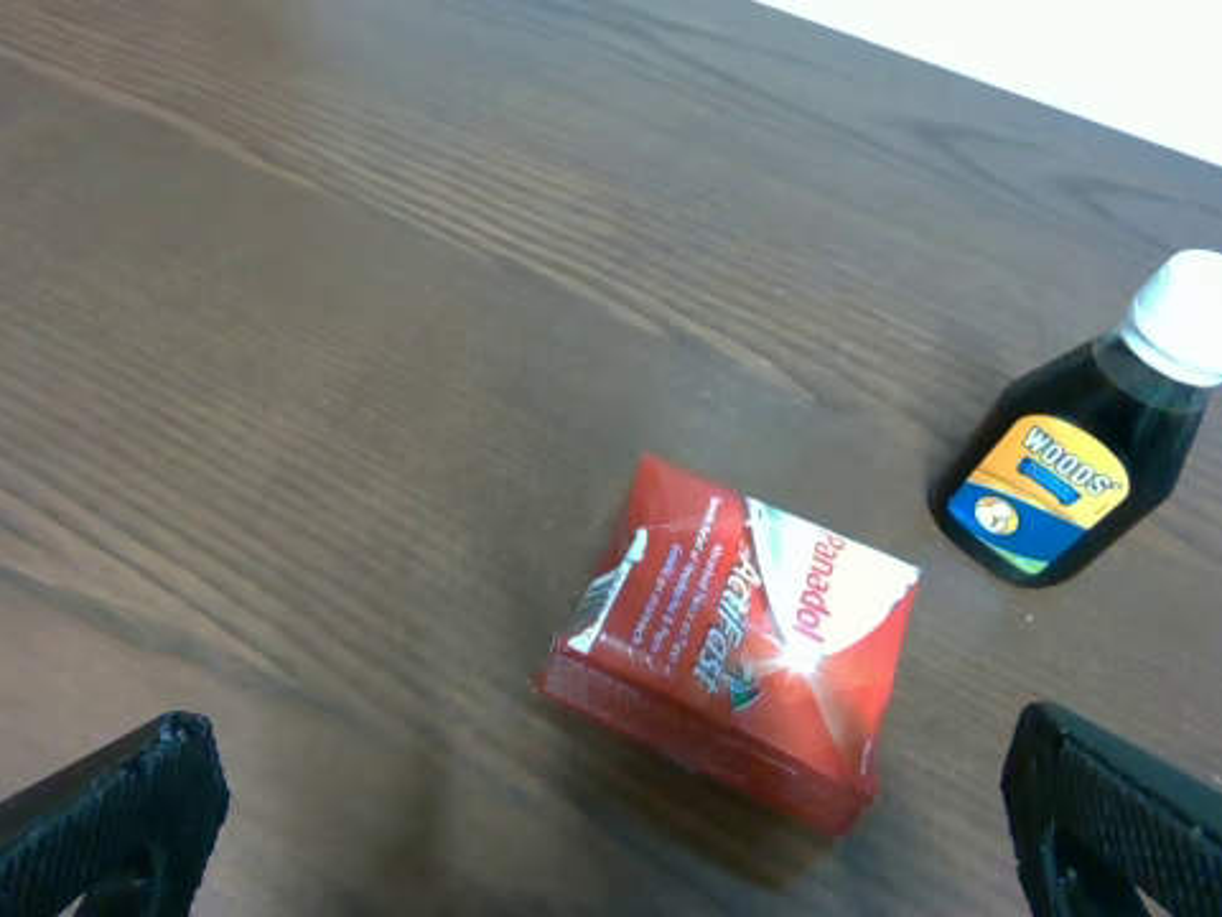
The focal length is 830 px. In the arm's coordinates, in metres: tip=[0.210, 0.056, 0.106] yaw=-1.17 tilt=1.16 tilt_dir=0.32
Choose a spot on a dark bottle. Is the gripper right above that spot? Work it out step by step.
Dark bottle: at (1065, 469)
Where the gripper would land: below the image
Gap right in the image ≈ 0.148 m
Gap up in the image ≈ 0.114 m
Image right, in the arm's axes = (cos(yaw), sin(yaw)) = (cos(-1.17), sin(-1.17)) = (0.390, -0.921)
Image up, in the arm's axes = (-sin(yaw), cos(yaw)) = (0.921, 0.390)
Move = gap right × image right + gap up × image up = 0.148 × (0.390, -0.921) + 0.114 × (0.921, 0.390) = (0.163, -0.092) m
New position = tip + move = (0.210, 0.056) + (0.163, -0.092) = (0.373, -0.036) m
Distance to move = √(0.163² + (-0.092)²) = 0.187 m
Lined up (within 0.02 m)? 0.187 ≥ 0.02, so no
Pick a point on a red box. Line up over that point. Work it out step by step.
Red box: at (726, 653)
Where the gripper would land: below the image
Gap right in the image ≈ 0.049 m
Gap up in the image ≈ 0.060 m
Image right, in the arm's axes = (cos(yaw), sin(yaw)) = (cos(-1.17), sin(-1.17)) = (0.390, -0.921)
Image up, in the arm's axes = (-sin(yaw), cos(yaw)) = (0.921, 0.390)
Move = gap right × image right + gap up × image up = 0.049 × (0.390, -0.921) + 0.060 × (0.921, 0.390) = (0.074, -0.022) m
New position = tip + move = (0.210, 0.056) + (0.074, -0.022) = (0.284, 0.034) m
Distance to move = √(0.074² + (-0.022)²) = 0.077 m
Lined up before moving (within 0.02 m)? 0.077 ≥ 0.02, so no
